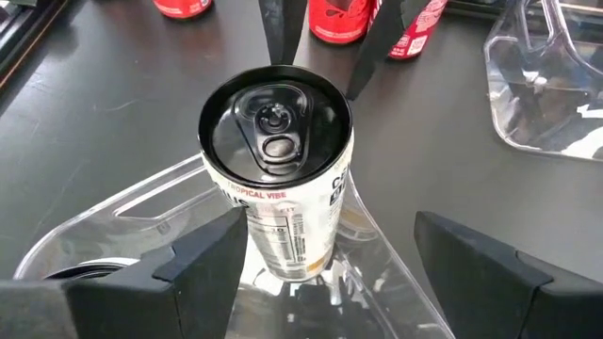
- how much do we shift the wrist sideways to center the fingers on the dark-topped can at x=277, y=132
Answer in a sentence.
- The left/right gap between the gripper fingers and the dark-topped can at x=277, y=132 measures 1.9 centimetres left.
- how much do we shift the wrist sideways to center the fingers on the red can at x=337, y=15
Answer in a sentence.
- The left/right gap between the gripper fingers and the red can at x=337, y=15 measures 1.9 centimetres right.
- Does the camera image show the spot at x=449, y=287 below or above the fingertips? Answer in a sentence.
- The spot at x=449, y=287 appears below the fingertips in the camera image.
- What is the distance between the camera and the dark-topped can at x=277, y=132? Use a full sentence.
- The distance from the camera to the dark-topped can at x=277, y=132 comes out to 9.6 centimetres.
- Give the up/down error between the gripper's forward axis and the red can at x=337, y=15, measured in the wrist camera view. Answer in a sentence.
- The vertical component of the red can at x=337, y=15's offset from the gripper axis, in the wrist image, is 9.5 centimetres up.
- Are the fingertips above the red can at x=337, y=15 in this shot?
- No.
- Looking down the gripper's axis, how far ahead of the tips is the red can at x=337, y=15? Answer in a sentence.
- The axial distance from the jaws to the red can at x=337, y=15 is 20.9 centimetres.
